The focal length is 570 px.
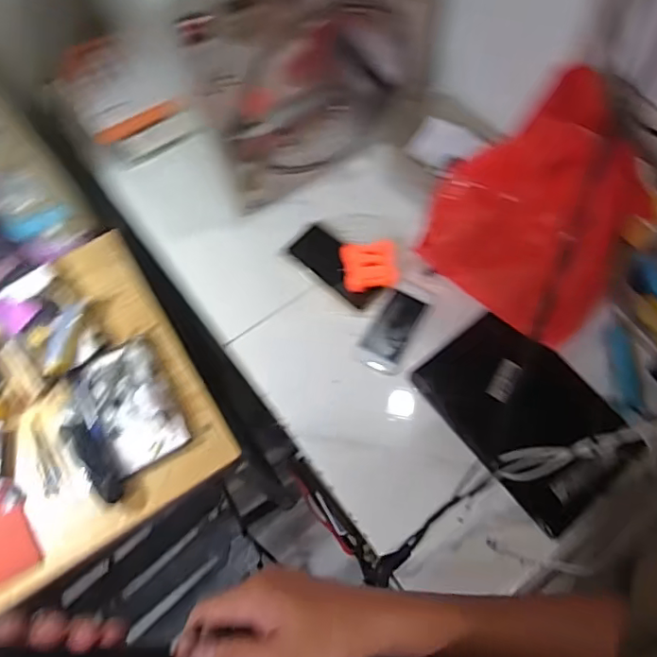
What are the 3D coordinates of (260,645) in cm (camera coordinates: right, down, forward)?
(-4.1, 20.6, 37.5)

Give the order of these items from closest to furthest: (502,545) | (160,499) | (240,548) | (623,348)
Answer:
(502,545)
(623,348)
(160,499)
(240,548)

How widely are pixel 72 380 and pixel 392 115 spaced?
62.2 centimetres

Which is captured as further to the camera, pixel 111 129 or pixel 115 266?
pixel 115 266

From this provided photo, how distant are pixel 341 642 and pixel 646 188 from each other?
58.2 centimetres

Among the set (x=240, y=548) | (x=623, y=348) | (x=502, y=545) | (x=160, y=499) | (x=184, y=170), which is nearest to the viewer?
(x=502, y=545)

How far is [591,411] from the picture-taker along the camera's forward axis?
67.3 centimetres

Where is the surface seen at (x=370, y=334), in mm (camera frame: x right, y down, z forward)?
(64, 8, 794)

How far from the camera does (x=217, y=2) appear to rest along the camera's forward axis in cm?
56.6

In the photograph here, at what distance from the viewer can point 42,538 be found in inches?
31.70

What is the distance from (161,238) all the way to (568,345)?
622 millimetres

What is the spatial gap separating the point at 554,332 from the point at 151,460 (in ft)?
1.940

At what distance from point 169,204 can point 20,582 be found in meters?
0.552

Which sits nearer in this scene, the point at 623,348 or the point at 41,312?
the point at 623,348

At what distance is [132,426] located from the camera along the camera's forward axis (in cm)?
86.2

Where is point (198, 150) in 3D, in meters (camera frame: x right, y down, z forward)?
(-0.192, -0.275, 0.907)

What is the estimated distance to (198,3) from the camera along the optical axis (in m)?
0.560

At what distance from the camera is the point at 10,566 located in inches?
32.16

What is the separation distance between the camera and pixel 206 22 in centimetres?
57.8

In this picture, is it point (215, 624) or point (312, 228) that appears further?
point (312, 228)

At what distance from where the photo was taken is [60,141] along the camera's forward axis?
0.969m

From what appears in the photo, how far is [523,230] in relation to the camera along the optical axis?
71.0 cm

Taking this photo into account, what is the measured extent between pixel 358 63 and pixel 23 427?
2.280 feet
